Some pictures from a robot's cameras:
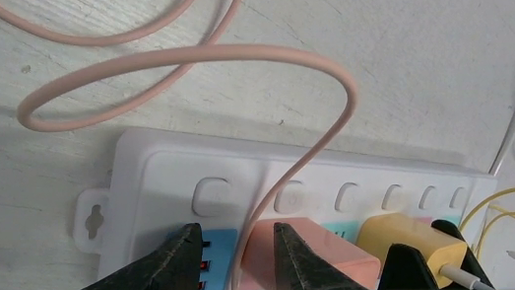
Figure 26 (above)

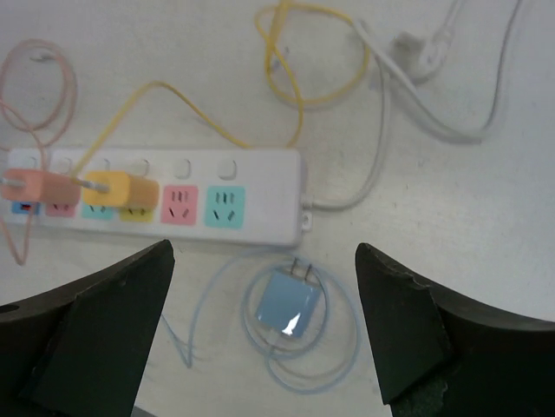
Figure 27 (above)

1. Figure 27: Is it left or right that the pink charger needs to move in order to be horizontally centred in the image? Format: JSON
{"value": "right"}
